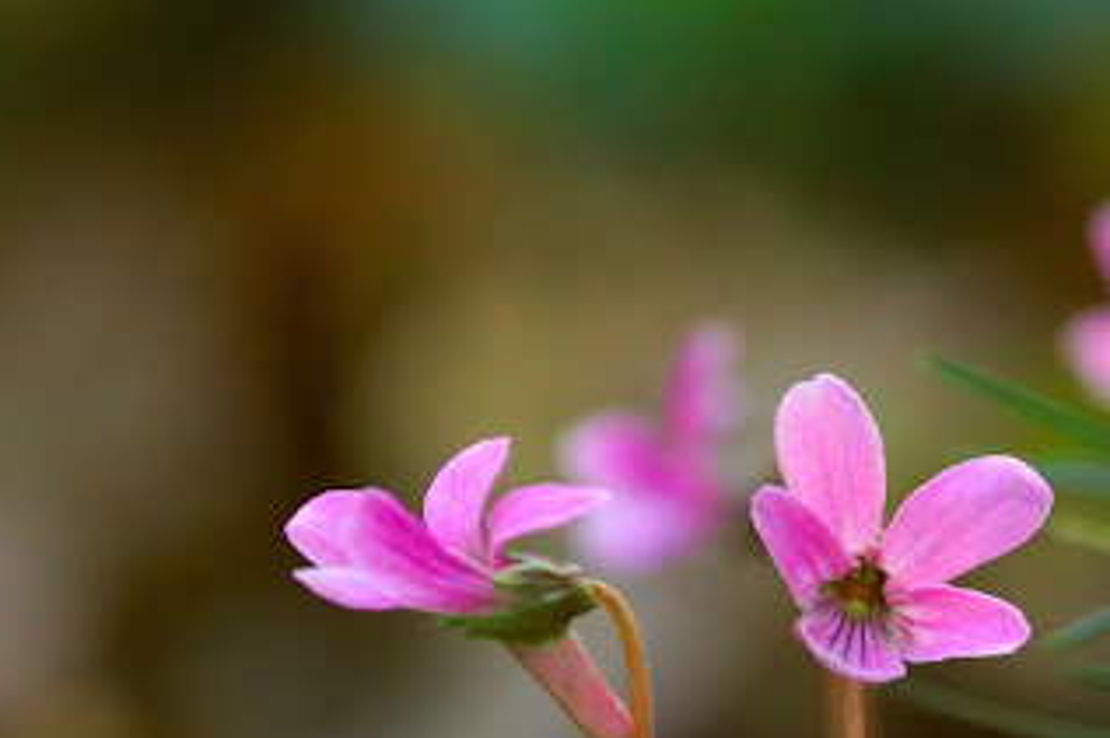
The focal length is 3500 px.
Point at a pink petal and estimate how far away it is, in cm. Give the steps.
Pixel: (383, 557)
Endpoints: (292, 519), (495, 603)
Apparent span = sqrt((495 - 292)^2 + (603 - 519)^2) = 220 px
Physical span: about 1.2 cm
Distance = focal length * physical span / apparent span = 3500 * 1.2 / 220 = 19.1 cm
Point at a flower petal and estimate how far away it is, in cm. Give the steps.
Pixel: (831, 459)
Endpoints: (807, 382), (863, 550)
Apparent span = sqrt((863 - 807)^2 + (550 - 382)^2) = 177 px
Physical span: about 1.0 cm
Distance = focal length * physical span / apparent span = 3500 * 1.0 / 177 = 19.8 cm
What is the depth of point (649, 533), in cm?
26.4
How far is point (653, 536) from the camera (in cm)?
26.4
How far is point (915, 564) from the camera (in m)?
0.202
